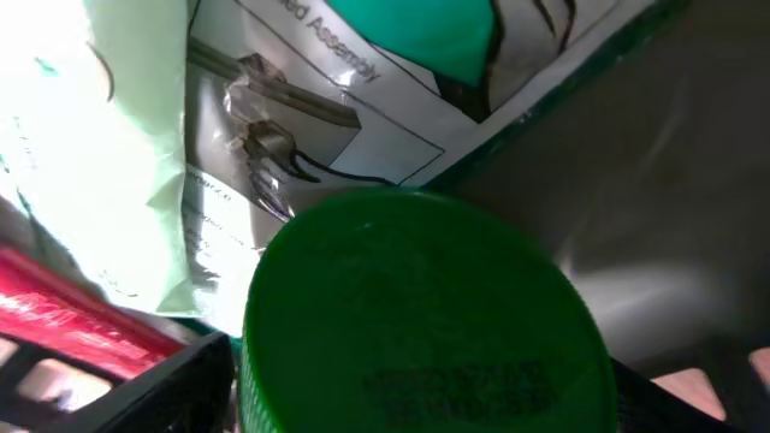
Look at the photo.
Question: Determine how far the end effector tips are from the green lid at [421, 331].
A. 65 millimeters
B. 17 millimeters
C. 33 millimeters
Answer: C

